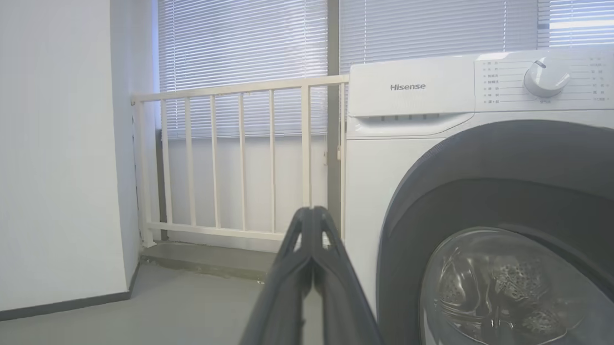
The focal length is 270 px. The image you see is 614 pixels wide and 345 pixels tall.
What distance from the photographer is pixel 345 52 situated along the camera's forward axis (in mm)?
1315

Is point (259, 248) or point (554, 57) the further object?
point (259, 248)

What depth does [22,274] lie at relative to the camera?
1067 mm

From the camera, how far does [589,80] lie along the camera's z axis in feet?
1.13

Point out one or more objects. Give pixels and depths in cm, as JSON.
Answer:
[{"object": "washing machine", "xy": [409, 154], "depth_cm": 43.1}, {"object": "slatted blinds", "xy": [242, 49], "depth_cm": 146.7}]

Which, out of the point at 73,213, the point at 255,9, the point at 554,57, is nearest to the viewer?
the point at 554,57

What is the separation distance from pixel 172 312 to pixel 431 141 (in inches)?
47.31

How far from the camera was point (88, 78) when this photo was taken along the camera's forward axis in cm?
107.9

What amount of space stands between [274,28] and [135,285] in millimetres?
1457

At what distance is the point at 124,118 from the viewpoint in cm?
130.7

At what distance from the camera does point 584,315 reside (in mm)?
402

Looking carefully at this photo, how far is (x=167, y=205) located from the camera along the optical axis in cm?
153.5

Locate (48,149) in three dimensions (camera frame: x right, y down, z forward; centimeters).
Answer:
(-99.0, -8.7, 105.0)

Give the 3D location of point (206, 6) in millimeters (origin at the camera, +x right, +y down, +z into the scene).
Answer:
(-568, -937, 1524)

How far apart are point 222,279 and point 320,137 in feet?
2.87

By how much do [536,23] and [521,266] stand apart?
1152mm

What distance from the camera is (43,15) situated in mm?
1001

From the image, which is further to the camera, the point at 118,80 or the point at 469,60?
the point at 118,80
